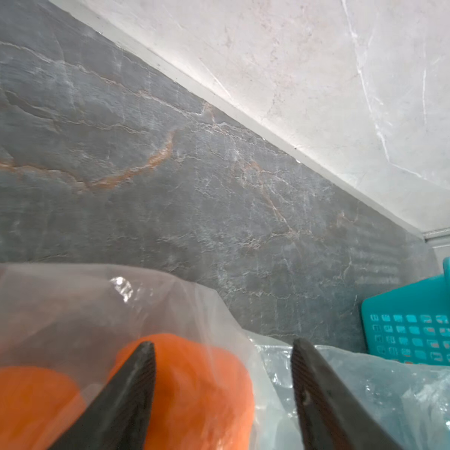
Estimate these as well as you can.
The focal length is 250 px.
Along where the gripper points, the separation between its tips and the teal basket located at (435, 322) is 4.4 inches.
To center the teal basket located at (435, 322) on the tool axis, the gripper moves 8.1 inches to the right and 4.3 inches down.
